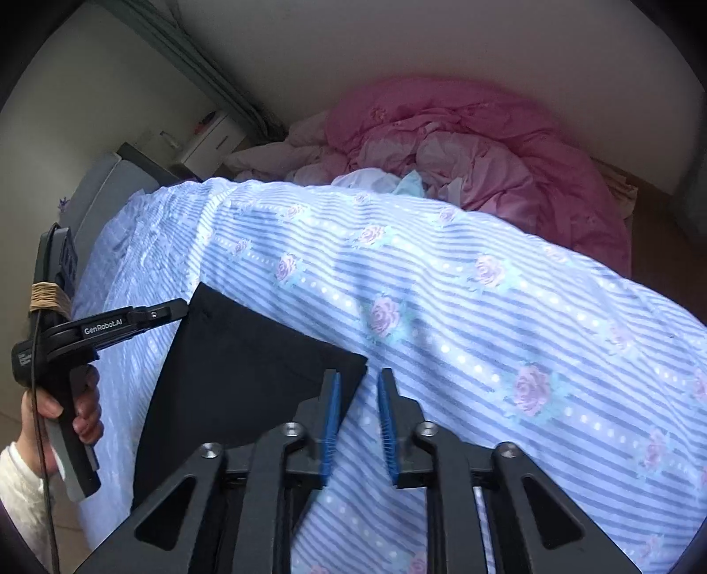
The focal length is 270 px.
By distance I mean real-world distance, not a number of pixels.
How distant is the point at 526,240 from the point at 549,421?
10.8cm

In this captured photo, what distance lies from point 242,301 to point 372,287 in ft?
0.372

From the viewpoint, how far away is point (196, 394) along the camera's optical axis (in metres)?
0.182

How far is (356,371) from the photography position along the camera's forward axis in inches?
5.60

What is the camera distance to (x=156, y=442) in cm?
17.8

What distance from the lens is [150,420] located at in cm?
19.2

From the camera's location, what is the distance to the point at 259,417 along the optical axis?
15.3cm

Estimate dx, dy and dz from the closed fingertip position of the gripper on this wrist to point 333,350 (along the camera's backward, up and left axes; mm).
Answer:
(-23, 9, 14)

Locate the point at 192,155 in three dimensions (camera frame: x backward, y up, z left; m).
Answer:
(-1.156, 0.828, 0.925)

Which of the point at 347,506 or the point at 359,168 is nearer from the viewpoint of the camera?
the point at 347,506

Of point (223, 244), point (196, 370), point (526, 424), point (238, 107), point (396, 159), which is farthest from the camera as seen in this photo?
point (238, 107)

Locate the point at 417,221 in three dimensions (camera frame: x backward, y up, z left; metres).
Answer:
(-0.184, 0.057, -0.043)

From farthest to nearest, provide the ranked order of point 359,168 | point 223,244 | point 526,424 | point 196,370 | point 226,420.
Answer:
point 359,168, point 223,244, point 196,370, point 226,420, point 526,424

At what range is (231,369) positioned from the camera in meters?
0.178

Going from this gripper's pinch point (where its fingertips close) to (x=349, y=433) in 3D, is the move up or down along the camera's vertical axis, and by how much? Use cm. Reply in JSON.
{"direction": "down", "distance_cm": 3.3}

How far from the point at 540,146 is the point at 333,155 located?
752 millimetres

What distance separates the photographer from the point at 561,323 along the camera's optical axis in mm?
107

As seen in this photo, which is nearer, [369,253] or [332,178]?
[369,253]

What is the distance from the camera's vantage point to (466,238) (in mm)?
156

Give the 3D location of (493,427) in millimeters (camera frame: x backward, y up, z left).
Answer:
(-103, -57, -63)

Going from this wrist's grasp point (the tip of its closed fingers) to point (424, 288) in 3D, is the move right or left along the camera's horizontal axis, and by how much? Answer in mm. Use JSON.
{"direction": "right", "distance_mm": 36}

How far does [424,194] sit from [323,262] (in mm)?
414

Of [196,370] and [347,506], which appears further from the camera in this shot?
[196,370]

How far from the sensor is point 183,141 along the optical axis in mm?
1277

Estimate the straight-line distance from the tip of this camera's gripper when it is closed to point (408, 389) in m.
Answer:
0.026

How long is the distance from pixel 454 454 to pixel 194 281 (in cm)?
29.3

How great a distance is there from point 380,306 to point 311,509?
126 millimetres
